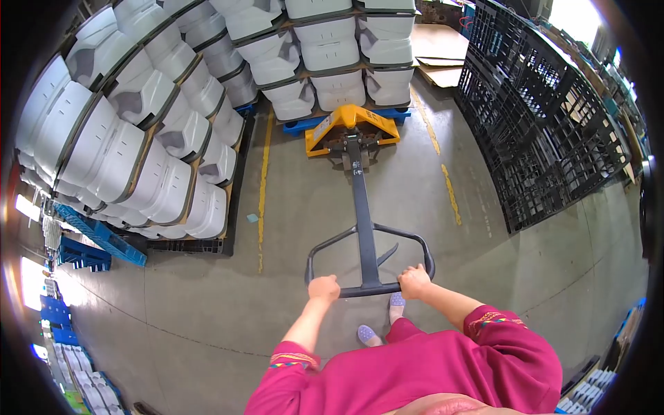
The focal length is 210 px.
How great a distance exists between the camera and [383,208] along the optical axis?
136.0cm

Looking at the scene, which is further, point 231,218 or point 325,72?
point 231,218

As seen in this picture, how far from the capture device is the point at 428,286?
1.586 ft

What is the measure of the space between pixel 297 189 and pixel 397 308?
1019 millimetres

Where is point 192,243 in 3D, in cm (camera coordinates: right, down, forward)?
(-114.1, 26.2, 142.3)

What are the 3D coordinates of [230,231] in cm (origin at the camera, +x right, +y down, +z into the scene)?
(-73.9, 14.8, 139.3)

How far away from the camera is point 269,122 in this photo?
1.76 m

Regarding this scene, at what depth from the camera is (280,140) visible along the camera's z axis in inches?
65.07

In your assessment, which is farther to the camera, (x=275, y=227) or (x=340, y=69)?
(x=275, y=227)

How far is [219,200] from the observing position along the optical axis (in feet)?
4.20

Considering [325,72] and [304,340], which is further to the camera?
[325,72]

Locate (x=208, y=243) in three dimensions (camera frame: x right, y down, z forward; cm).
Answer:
(-97.2, 25.1, 142.6)

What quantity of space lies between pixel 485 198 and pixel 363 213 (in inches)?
44.03

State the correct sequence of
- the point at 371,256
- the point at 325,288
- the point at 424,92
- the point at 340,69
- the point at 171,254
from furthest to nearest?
the point at 424,92 > the point at 171,254 > the point at 340,69 > the point at 371,256 > the point at 325,288

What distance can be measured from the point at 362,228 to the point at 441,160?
1.09m

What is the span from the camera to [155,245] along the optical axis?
1388 millimetres

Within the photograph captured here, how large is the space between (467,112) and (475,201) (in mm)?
817

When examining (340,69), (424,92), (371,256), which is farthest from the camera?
(424,92)

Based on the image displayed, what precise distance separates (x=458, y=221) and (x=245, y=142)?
175.6cm

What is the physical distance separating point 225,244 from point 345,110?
1.17 meters

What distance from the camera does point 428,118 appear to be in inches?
61.09

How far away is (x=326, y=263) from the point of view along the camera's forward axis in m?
1.30

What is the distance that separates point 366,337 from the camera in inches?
41.20
